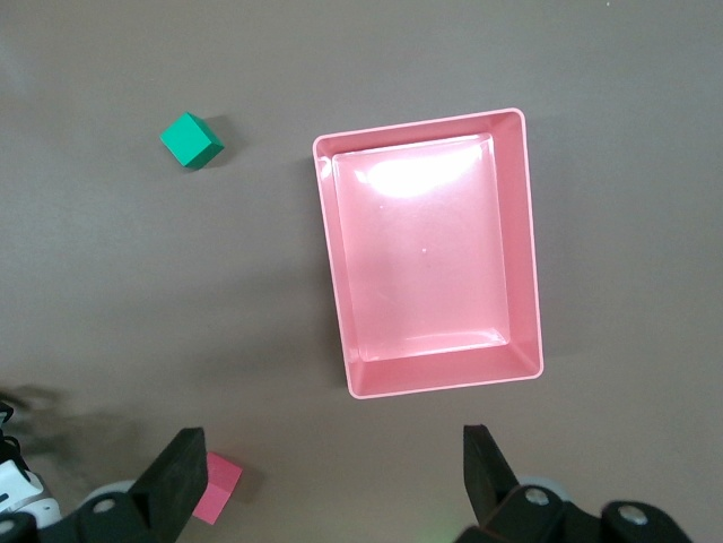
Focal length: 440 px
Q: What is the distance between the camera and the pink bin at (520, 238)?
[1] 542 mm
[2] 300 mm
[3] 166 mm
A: [1] 542 mm
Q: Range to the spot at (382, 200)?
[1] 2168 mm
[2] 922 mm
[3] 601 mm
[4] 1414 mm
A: [3] 601 mm
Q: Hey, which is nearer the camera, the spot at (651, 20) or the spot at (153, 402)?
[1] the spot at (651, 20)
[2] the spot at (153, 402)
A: [1] the spot at (651, 20)
